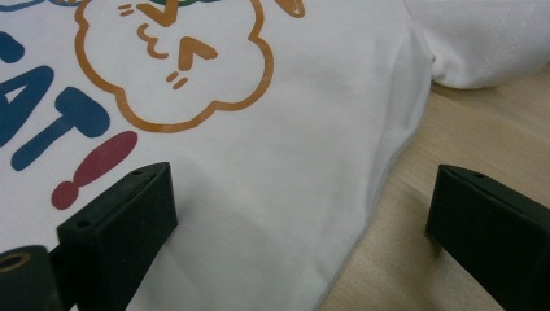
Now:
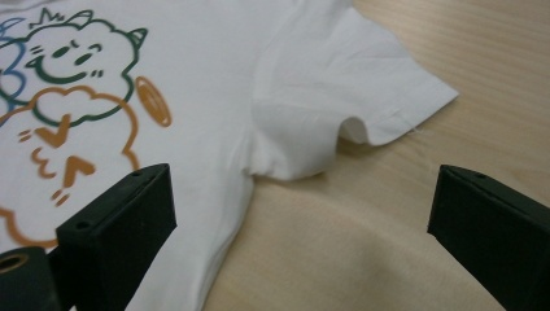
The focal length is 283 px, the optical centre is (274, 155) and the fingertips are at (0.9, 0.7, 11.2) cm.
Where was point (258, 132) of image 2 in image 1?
[423, 31]
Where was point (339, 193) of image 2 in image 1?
[522, 113]
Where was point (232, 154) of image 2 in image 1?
[396, 50]
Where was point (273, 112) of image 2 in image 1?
[449, 6]
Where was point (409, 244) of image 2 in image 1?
out of view
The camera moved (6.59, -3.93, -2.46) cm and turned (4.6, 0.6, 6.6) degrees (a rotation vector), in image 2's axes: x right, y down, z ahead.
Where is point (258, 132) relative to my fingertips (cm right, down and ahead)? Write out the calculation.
In image 1: (423, 31)
Lens distortion: small
Without the rotation = (423, 31) rotated by (-4.6, -0.6, -6.6) degrees = (401, 42)
Shift in x = 401 - 258 = 143 px
Pixels from centre = 401 - 274 = 127 px
Depth = (focal length * move right - pixels from centre * move ahead) / shift = (283 * 6.59 - 127 * (-2.46)) / 143 = (1864.97 - (-312.42)) / 143 = 2177.39 / 143 = 15.2 cm
Right of the camera = (x - centre x) * depth / focal length = (258 - 274) * 15.2 / 283 = -0.9 cm
Down from the camera = (y - centre y) * depth / focal length = (132 - 155) * 15.2 / 283 = -1.2 cm
From the fingertips = (right, down, depth) - fingertips = (-0.9, -1.2, 15.2) - (0.9, 0.7, 11.2) = (-1.8, -1.9, 4.0) cm
Is that point where the fingertips would close? no
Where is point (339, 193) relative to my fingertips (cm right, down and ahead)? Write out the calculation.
In image 1: (522, 113)
Lens distortion: small
Without the rotation = (522, 113) rotated by (-4.6, -0.6, -6.6) degrees = (509, 109)
Shift in x = 509 - 339 = 170 px
Pixels from centre = 509 - 274 = 235 px
Depth = (focal length * move right - pixels from centre * move ahead) / shift = (283 * 6.59 - 235 * (-2.46)) / 170 = (1864.97 - (-578.1)) / 170 = 2443.07 / 170 = 14.4 cm
Right of the camera = (x - centre x) * depth / focal length = (339 - 274) * 14.4 / 283 = 3.3 cm
Down from the camera = (y - centre y) * depth / focal length = (193 - 155) * 14.4 / 283 = 1.9 cm
From the fingertips = (right, down, depth) - fingertips = (3.3, 1.9, 14.4) - (0.9, 0.7, 11.2) = (2.4, 1.2, 3.2) cm
Is that point where the fingertips would close? no
